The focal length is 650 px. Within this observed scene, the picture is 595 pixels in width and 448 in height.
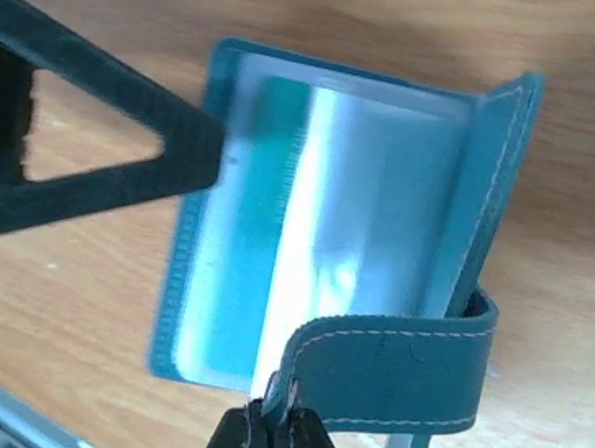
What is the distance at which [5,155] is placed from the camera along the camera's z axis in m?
0.181

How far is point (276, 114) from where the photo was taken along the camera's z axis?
0.176 metres

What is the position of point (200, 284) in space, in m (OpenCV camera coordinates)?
(-0.028, 0.017, 0.183)

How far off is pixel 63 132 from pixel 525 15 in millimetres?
184

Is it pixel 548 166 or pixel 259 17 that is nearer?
pixel 548 166

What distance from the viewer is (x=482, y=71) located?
0.623 feet

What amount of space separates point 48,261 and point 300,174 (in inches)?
5.81

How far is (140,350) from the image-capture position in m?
0.252

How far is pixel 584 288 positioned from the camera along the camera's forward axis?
0.180m

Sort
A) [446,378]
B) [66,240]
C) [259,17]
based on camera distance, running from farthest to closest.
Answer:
[66,240], [259,17], [446,378]

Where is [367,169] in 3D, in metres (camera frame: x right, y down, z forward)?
(0.019, -0.015, 0.177)

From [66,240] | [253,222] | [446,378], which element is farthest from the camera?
[66,240]

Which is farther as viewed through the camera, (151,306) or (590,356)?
(151,306)

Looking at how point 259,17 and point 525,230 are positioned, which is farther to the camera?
point 259,17

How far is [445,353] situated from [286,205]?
79 millimetres

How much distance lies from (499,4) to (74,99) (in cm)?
16.9

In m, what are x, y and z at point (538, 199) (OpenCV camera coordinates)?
(0.068, -0.007, 0.184)

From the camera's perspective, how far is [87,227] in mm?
263

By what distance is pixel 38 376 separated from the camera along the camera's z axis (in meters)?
0.279

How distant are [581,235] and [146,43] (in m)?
0.167

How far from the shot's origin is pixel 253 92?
0.573 ft

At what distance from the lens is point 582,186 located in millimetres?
179

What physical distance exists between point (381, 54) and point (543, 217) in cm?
6.9
